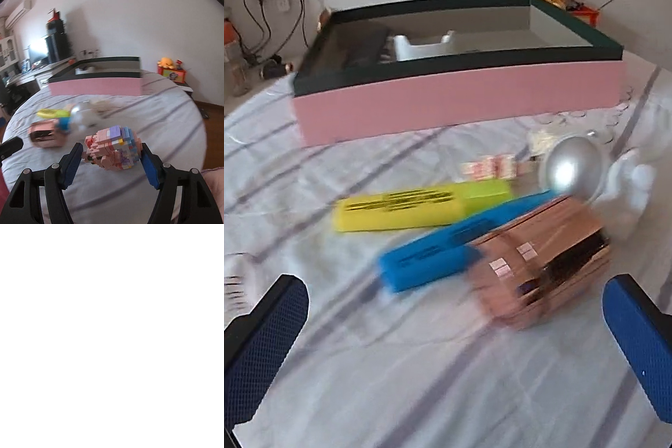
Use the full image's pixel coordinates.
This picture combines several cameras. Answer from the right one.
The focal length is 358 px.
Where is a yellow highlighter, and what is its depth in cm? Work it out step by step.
Position in the image: (419, 205)
Endpoints: (331, 220), (515, 196)
Size in the image = √((515 - 331)² + (220 - 196)²) = 186 px
Real size ≈ 10.7 cm
Distance = focal length × real size / size in the image = 358 × 10.7 / 186 = 20.6 cm
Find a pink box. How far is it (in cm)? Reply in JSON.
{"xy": [454, 102], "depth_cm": 27.6}
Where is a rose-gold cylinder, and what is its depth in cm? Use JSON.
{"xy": [538, 259], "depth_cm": 13.3}
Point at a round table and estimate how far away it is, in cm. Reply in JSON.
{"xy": [460, 401], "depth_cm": 12.2}
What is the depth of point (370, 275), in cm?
17.5
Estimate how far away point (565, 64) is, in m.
0.270
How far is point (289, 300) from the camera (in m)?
0.093
